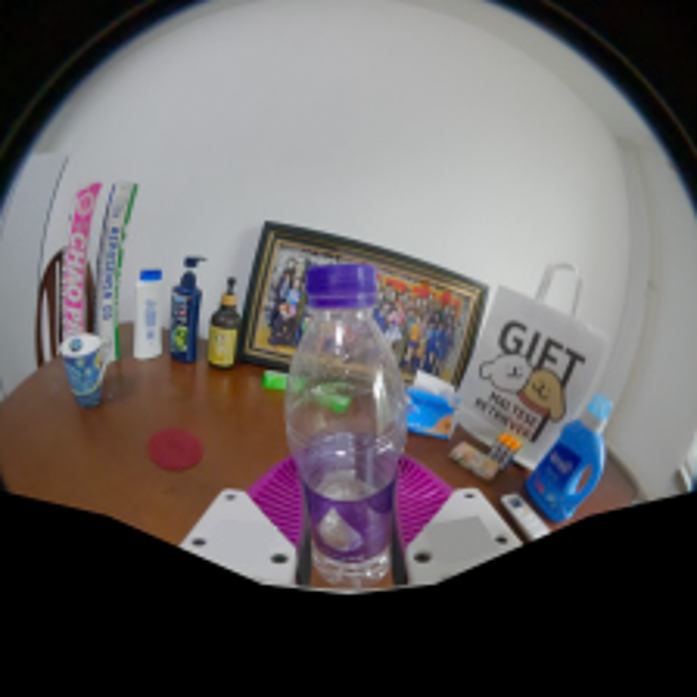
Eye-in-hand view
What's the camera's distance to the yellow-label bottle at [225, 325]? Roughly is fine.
537 millimeters
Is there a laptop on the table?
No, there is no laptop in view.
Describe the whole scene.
A gripper is at a clear bottle with a purple cap above a brown wooden table. Various bottles, a patterned cup, a round red mat and a paper gift bag are spread around the table. A framed group photo stands at the back against a plain white wall.
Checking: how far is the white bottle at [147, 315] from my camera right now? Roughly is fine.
472 millimeters
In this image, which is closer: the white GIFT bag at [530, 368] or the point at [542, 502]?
the point at [542, 502]
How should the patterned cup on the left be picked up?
Gently and upright, without squeezing hard.
